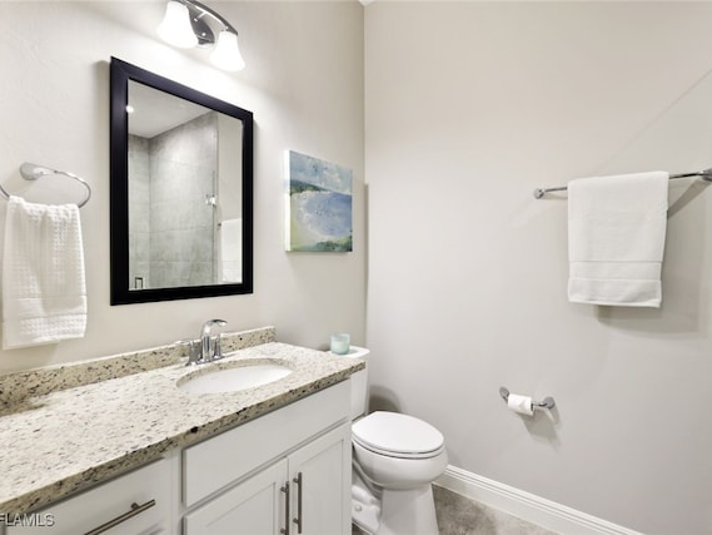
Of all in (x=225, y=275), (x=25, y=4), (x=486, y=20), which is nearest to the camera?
(x=25, y=4)

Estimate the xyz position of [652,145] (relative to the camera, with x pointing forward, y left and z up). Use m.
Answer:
(1.35, -1.19, 0.48)

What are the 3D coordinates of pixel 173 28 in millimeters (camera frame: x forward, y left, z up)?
(1231, 630, 827)

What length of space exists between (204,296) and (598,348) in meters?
1.66

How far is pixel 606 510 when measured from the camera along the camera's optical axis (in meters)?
1.45

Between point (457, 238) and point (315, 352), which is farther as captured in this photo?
point (457, 238)

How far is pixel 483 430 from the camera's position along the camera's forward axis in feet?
5.82

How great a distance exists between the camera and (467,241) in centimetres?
181

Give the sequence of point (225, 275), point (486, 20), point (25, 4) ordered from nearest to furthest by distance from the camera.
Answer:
point (25, 4), point (225, 275), point (486, 20)

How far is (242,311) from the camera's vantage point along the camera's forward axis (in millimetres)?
1513

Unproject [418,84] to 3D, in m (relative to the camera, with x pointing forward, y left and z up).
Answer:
(1.98, -0.36, 1.04)

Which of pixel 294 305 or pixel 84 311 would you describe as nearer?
pixel 84 311

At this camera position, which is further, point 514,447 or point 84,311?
point 514,447

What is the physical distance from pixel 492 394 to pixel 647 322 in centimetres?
74

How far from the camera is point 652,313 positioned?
1.35 m

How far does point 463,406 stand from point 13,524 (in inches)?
67.8

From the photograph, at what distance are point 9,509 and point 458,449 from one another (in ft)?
5.92

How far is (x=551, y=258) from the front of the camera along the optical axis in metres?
1.58

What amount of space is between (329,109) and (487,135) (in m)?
0.87

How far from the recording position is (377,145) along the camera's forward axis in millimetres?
2151

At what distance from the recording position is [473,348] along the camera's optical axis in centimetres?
180

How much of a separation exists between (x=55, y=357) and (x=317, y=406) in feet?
2.50

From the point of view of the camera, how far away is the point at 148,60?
1226 mm
